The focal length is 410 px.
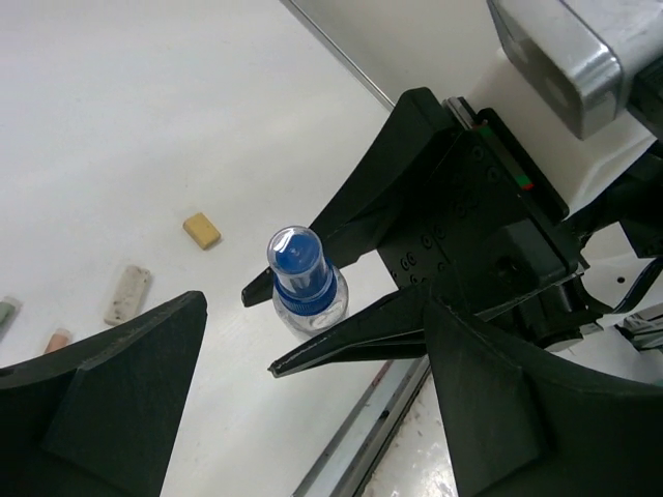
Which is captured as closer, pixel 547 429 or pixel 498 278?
pixel 547 429

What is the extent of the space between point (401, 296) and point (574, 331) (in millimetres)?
349

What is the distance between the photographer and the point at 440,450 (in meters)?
0.43

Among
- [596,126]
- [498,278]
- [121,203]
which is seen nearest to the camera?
[596,126]

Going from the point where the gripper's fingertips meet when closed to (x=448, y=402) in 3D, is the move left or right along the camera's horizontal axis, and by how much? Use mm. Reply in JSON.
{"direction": "right", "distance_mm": 42}

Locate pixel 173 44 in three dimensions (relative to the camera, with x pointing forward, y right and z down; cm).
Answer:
(52.1, -20.0, -27.4)

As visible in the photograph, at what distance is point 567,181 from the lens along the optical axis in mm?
129

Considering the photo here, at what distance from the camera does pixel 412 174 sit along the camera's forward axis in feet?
0.51

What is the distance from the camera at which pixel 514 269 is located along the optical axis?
127mm

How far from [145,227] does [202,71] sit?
25.0 cm

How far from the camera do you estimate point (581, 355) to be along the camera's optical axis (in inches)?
23.53

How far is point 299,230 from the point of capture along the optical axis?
12.3cm

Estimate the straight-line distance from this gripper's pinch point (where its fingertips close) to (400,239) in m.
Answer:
0.07

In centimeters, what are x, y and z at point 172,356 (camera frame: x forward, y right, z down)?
(12.0, -4.6, 3.0)

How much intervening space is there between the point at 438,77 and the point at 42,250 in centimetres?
66.2

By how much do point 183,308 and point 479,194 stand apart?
10.9 cm

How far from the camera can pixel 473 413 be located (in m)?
0.10

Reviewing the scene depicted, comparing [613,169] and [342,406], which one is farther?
[342,406]

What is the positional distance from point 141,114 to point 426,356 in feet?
1.41

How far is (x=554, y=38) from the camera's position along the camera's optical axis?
0.09 metres

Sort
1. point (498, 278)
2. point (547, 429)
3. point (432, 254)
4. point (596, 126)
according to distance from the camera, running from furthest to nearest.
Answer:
point (432, 254) → point (498, 278) → point (596, 126) → point (547, 429)

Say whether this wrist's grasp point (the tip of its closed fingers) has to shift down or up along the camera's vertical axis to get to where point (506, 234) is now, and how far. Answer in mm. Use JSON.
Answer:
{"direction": "up", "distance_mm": 23}

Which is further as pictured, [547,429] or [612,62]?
[612,62]

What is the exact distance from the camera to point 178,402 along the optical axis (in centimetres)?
12.5

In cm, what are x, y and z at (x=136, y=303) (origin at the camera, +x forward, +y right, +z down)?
(34.3, -16.3, 4.2)

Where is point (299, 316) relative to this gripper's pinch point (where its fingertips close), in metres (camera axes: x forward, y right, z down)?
(0.002, -0.005, 0.006)

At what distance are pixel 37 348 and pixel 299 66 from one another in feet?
1.70
